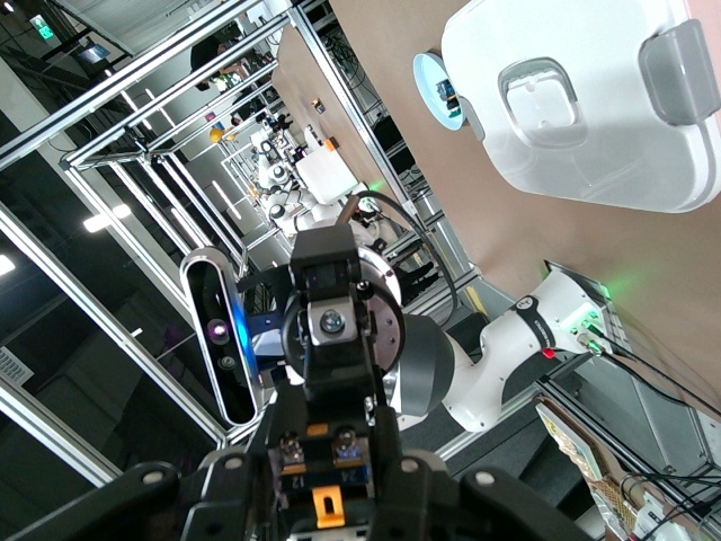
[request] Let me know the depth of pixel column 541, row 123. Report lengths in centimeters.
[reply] 45.4 centimeters
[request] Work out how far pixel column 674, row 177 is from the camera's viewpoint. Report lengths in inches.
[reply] 13.4 inches
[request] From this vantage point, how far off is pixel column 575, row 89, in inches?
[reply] 14.9 inches
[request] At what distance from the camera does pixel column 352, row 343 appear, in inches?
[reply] 5.7 inches
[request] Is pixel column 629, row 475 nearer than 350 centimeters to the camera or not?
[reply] yep
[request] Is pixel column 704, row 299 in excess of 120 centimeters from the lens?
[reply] nope
